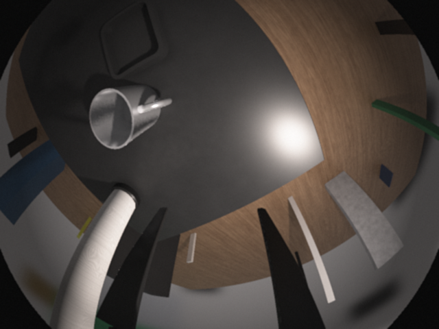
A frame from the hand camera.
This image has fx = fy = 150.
Camera view: the mug at (118,115) left or right of the gripper?
A: left
B: right

A

How much reach is still needed along the approach axis to get level with the mug at (118,115)?
A: 7.3 cm
B: 13.2 cm

B

